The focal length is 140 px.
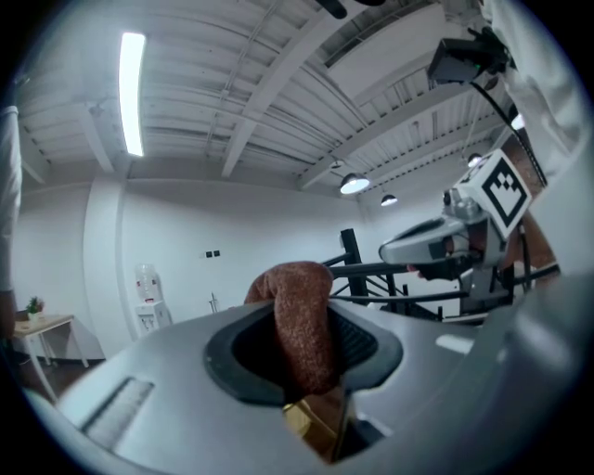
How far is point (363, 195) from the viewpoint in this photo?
16.281 ft

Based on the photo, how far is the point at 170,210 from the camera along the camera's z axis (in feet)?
4.871

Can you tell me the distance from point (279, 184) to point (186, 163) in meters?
1.714

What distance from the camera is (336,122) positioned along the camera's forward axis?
1712mm

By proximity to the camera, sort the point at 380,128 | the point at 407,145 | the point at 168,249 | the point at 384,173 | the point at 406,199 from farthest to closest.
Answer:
the point at 406,199, the point at 384,173, the point at 407,145, the point at 380,128, the point at 168,249

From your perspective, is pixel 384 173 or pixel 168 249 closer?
pixel 168 249

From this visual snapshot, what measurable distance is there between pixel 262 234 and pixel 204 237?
0.906m

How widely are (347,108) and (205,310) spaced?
333.0cm

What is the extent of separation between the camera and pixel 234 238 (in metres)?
2.021

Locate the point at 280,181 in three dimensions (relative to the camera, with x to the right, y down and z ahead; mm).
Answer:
(-343, -1096, 2761)

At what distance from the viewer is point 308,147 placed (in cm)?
217.7

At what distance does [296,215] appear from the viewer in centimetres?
288.1

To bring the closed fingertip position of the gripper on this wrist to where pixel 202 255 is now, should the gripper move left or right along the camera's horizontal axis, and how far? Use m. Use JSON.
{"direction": "left", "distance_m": 1.300}

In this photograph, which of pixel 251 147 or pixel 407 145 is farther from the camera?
pixel 407 145

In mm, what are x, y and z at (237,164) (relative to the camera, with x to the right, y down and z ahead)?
(-1044, -1214, 2170)

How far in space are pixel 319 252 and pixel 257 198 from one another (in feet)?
5.696

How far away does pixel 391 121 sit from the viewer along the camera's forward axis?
1496 millimetres

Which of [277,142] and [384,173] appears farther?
[384,173]

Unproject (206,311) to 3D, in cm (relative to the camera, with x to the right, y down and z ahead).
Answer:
(-121.5, 102.9, 154.1)

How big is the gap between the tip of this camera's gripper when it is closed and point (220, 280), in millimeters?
2069

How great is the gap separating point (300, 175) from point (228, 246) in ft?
7.080

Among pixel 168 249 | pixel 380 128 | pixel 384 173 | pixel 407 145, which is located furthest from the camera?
pixel 384 173

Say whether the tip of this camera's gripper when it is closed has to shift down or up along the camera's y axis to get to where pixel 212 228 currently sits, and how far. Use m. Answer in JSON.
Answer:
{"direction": "up", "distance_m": 0.138}

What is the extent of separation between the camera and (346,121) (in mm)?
1705

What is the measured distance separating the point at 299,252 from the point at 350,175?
165.4cm

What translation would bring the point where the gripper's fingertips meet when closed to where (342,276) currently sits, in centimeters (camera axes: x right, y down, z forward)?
(28.9, 21.8, 75.9)

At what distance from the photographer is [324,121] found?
5.422 feet
